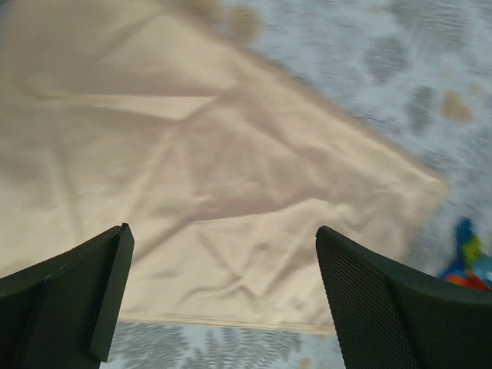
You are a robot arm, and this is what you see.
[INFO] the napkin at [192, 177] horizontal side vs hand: left
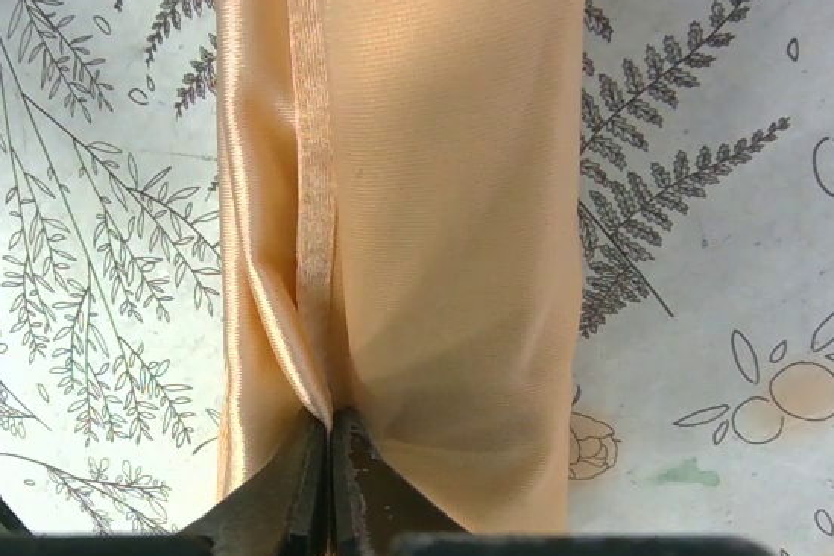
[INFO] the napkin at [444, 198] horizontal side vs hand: right
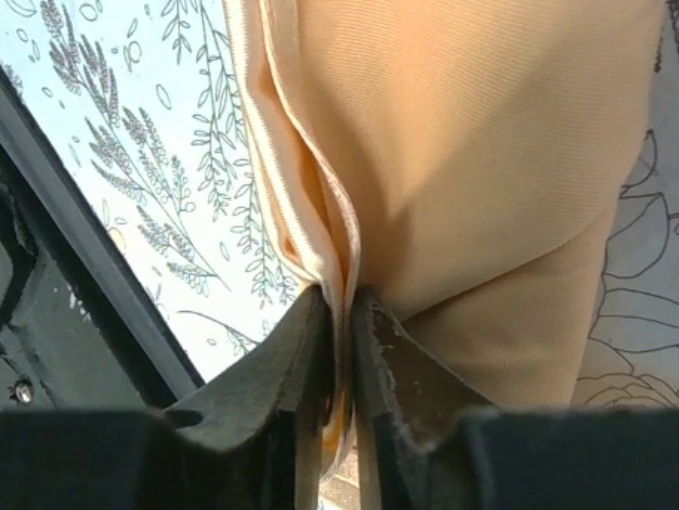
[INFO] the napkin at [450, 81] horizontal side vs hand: right
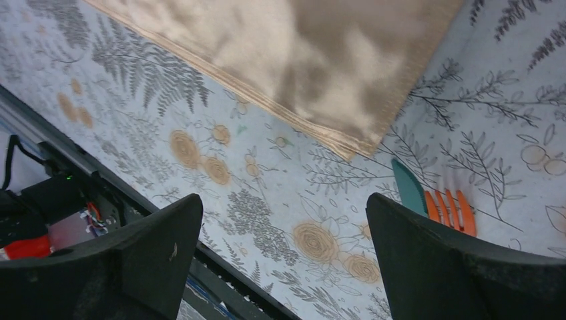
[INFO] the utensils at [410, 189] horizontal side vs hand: right
